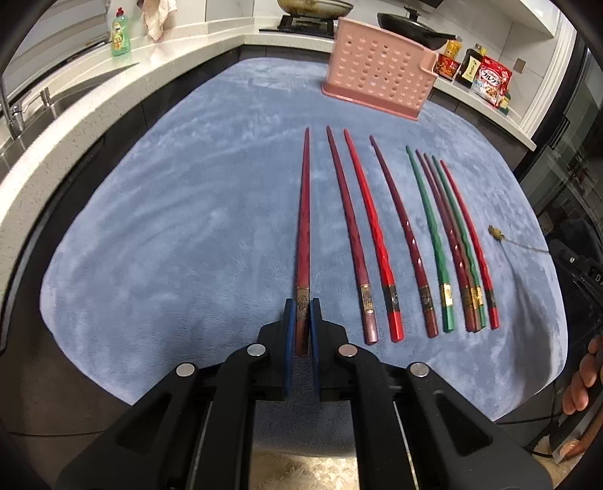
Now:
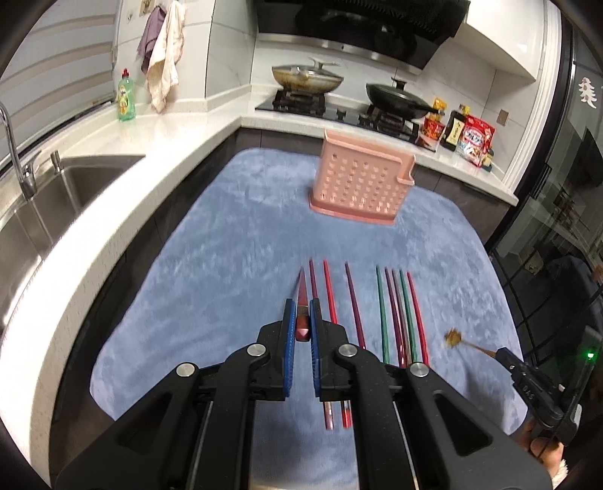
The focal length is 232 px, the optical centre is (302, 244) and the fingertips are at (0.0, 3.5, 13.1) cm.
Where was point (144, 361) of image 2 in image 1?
[96, 244]
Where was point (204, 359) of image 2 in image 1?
[177, 230]
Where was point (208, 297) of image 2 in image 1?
[194, 158]
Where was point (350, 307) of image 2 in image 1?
[382, 176]
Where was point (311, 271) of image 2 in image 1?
[329, 136]
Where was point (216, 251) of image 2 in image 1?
[210, 121]
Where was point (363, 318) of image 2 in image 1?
[399, 191]
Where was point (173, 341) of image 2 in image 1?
[138, 212]
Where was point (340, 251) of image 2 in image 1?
[362, 128]
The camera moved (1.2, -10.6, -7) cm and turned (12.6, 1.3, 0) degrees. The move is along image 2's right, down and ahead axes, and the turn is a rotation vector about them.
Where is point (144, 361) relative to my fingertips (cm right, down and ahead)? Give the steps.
Same point in image 1: (96, 244)
Lens distortion: too large to triangulate
Depth ≈ 19.8 cm
Right of the camera ≈ -18.4 cm
Down from the camera ≈ 13.6 cm
From the fingertips = (right, down, depth) − fingertips = (-18.4, 13.6, 19.8) − (0.0, 3.5, 13.1) = (-18.4, 10.1, 6.7) cm
Would the fingertips close on that exact spot? no
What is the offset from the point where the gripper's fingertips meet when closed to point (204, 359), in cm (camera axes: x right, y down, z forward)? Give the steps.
Same point in image 1: (177, 230)
Lens distortion: too large to triangulate
Depth ≈ 22.1 cm
Right of the camera ≈ -10.9 cm
Down from the camera ≈ 12.9 cm
From the fingertips = (right, down, depth) − fingertips = (-10.9, 12.9, 22.1) − (0.0, 3.5, 13.1) = (-10.9, 9.4, 9.0) cm
Would the fingertips close on that exact spot? no
